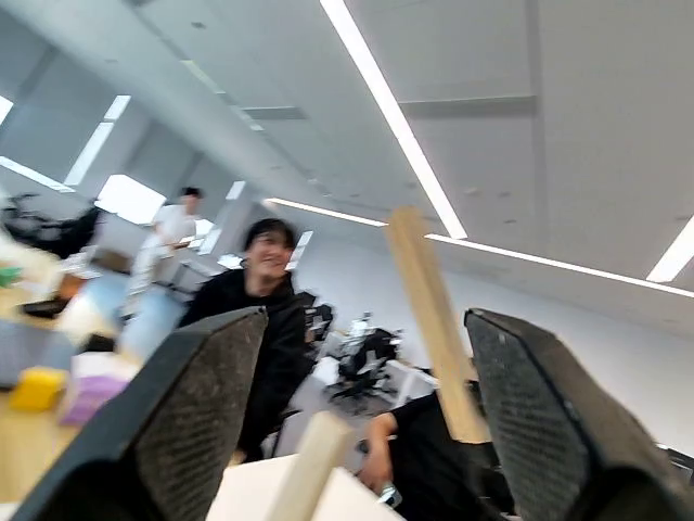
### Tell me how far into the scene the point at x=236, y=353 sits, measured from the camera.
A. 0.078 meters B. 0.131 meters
A

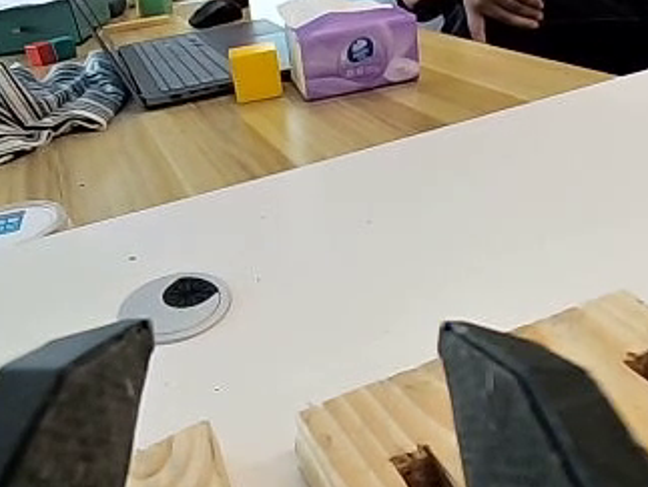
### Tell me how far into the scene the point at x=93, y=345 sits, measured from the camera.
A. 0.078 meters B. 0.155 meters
A

